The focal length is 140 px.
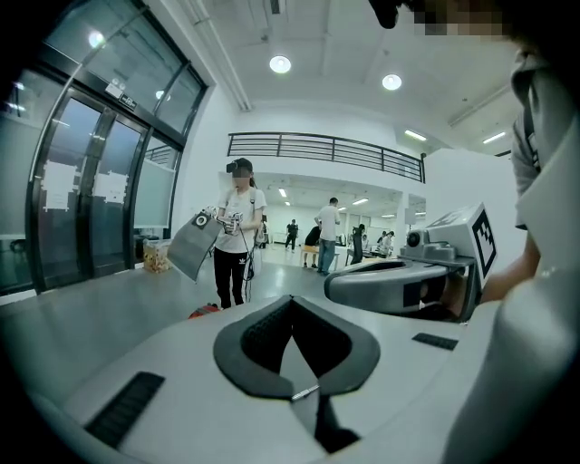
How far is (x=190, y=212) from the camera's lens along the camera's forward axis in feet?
9.302

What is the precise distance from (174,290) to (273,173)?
333.8 cm

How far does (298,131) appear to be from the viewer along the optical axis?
3.564m

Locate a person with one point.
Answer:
(236,232)

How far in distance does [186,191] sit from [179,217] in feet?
1.920

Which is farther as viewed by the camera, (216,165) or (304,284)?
(216,165)

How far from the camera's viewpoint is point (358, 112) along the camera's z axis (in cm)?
346.3

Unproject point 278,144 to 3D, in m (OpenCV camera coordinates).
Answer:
(-0.345, -2.436, 3.590)

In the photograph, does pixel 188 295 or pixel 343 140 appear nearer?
pixel 188 295

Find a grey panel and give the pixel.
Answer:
(191, 245)

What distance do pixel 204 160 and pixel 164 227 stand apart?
6.113ft

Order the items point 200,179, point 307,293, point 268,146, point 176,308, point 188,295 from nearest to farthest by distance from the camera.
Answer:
point 176,308
point 188,295
point 307,293
point 200,179
point 268,146

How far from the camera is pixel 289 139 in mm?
3577

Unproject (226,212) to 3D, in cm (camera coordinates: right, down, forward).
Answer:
(-56.9, -14.4, 114.0)

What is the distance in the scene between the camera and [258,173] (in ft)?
11.795

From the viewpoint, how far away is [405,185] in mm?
3260

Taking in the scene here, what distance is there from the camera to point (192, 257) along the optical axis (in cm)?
67.1

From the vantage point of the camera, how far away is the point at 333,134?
3.508m

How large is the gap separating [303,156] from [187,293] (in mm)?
4019
